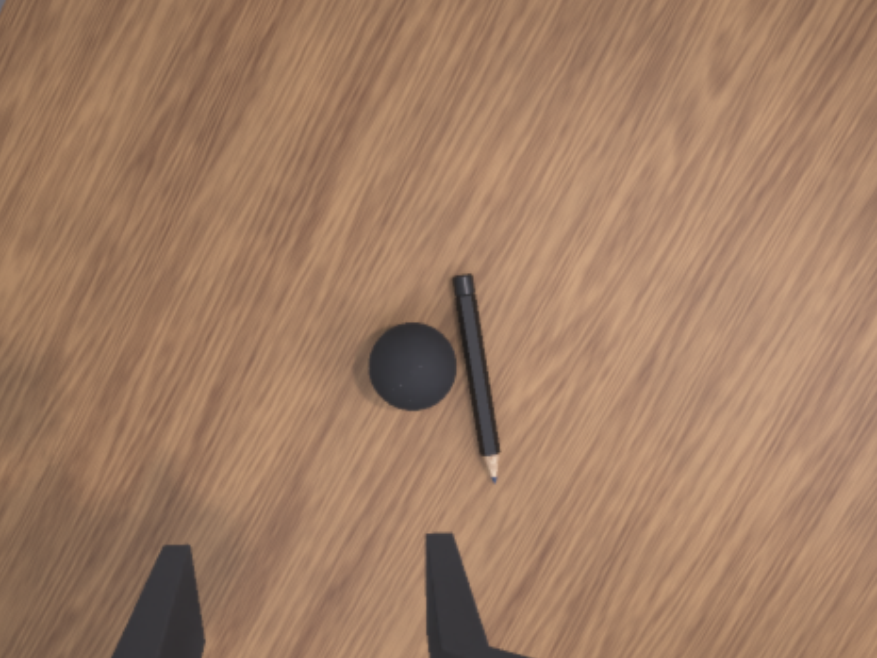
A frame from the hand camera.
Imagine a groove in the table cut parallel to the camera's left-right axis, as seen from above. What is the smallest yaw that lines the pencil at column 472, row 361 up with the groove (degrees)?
81 deg
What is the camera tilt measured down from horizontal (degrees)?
86 deg
